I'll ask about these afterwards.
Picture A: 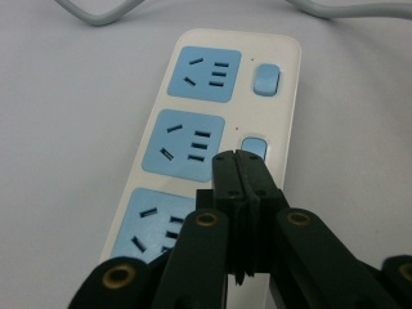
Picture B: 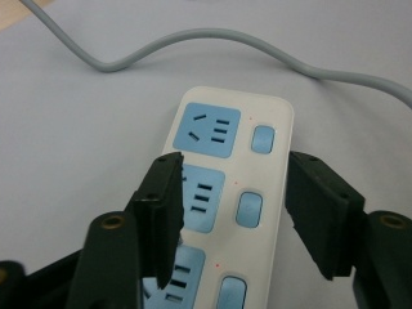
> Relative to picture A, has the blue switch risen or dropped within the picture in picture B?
Dropped.
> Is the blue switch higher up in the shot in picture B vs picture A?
No.
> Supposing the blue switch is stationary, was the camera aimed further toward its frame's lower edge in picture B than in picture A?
No.
